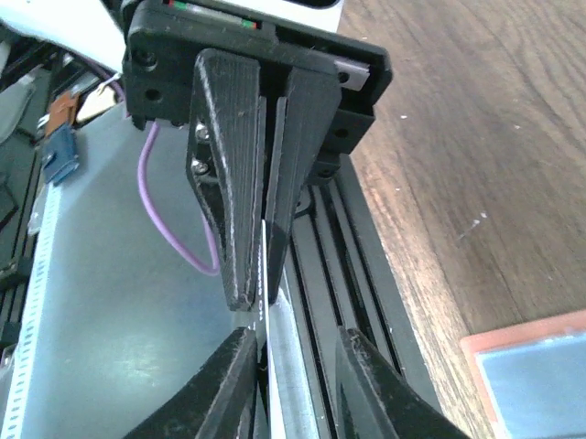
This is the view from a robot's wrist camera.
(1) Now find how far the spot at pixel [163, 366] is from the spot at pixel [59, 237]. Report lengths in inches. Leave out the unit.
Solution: 13.3
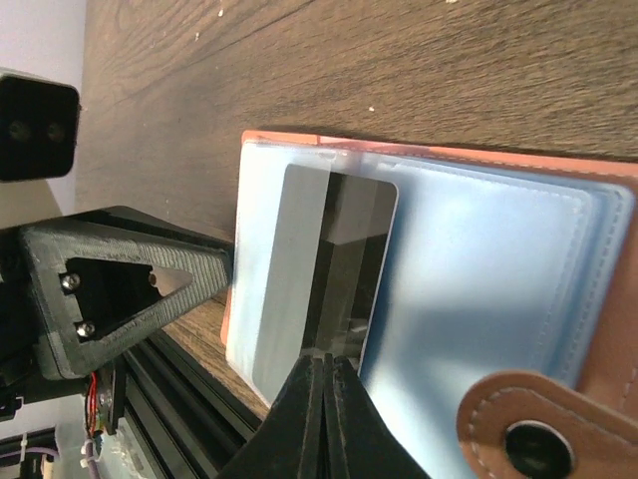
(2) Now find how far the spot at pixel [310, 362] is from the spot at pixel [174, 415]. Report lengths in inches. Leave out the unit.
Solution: 7.9
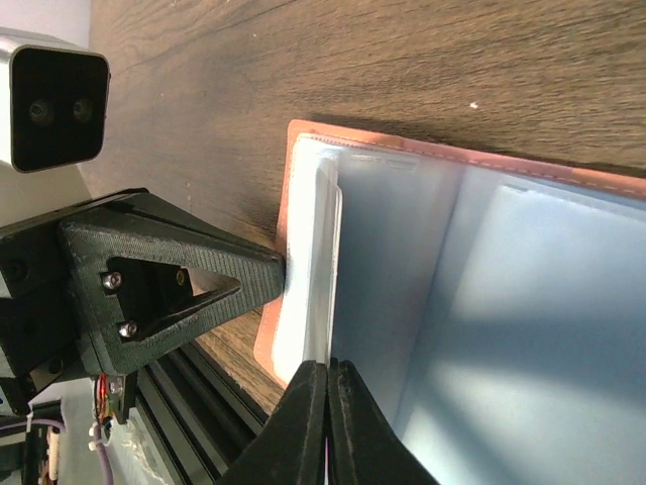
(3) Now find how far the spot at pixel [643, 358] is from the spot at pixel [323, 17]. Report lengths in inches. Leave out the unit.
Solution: 5.7
